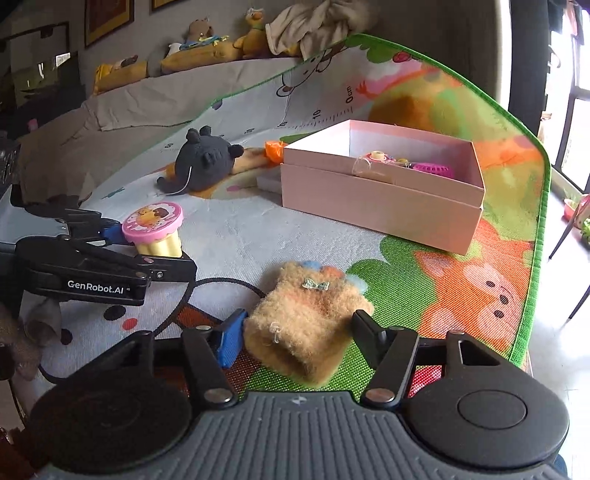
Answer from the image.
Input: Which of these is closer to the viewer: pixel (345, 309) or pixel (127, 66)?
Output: Pixel (345, 309)
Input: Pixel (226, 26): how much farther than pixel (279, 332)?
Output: 94.3 centimeters
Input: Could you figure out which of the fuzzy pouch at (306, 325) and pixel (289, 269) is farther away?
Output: Pixel (289, 269)
